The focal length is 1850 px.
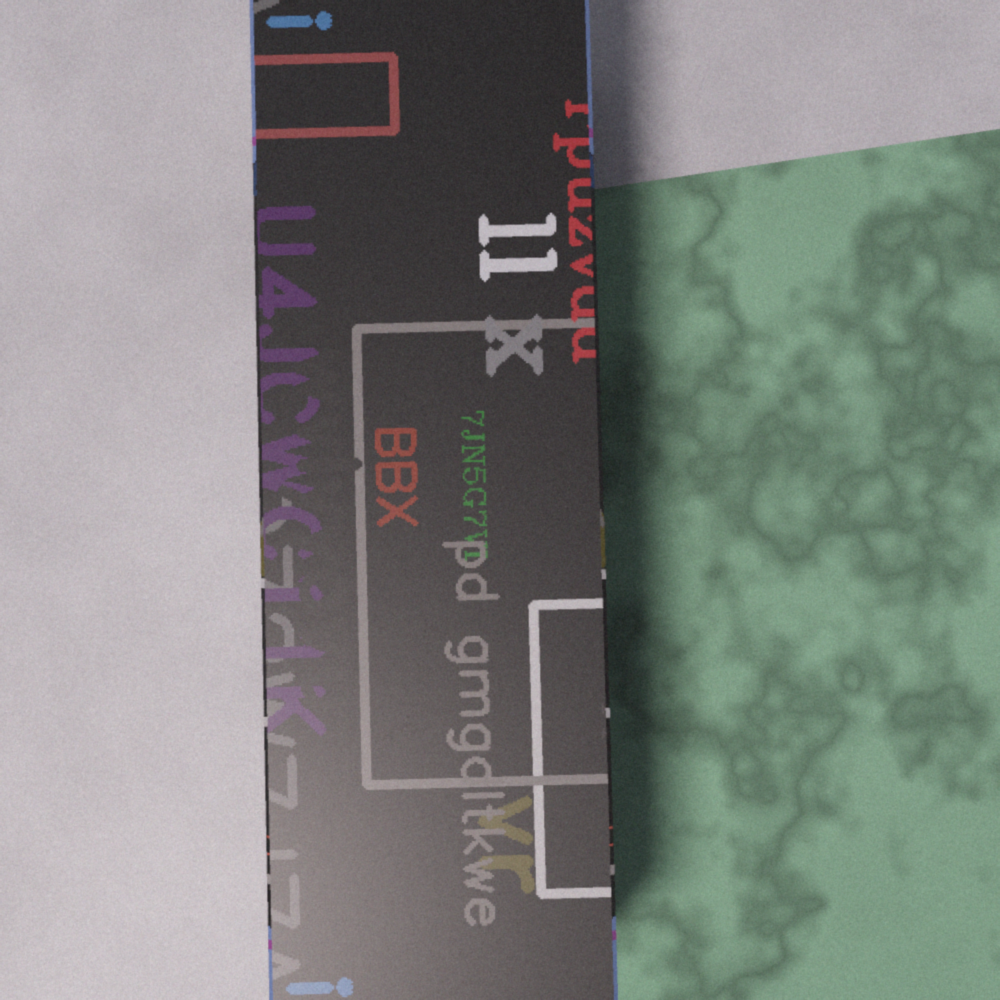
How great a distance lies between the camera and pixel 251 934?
415mm

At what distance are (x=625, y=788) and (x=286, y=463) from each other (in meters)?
0.121

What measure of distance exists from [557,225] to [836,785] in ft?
0.490

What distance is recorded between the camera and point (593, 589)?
347 mm

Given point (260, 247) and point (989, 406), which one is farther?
point (989, 406)

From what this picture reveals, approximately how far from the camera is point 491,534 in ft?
1.141

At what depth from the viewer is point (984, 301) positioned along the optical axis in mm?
423

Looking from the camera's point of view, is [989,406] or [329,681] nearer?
[329,681]

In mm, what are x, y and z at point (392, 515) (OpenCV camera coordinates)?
(-20, 3, 348)

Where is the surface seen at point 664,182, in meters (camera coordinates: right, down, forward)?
(0.038, -0.073, 0.424)

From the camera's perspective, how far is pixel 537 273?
350 mm

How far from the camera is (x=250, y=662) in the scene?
418 mm

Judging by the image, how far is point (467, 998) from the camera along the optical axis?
1.126 feet

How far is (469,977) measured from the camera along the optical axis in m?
0.344

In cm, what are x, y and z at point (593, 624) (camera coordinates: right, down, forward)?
(1.8, 2.3, 34.7)

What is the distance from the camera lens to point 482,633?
34.7 cm

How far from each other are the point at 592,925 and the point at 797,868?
0.288 ft

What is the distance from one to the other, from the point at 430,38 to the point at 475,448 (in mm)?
79

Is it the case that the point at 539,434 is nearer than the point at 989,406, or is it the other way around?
the point at 539,434

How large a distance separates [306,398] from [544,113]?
2.79 inches

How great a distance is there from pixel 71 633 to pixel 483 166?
0.489 feet
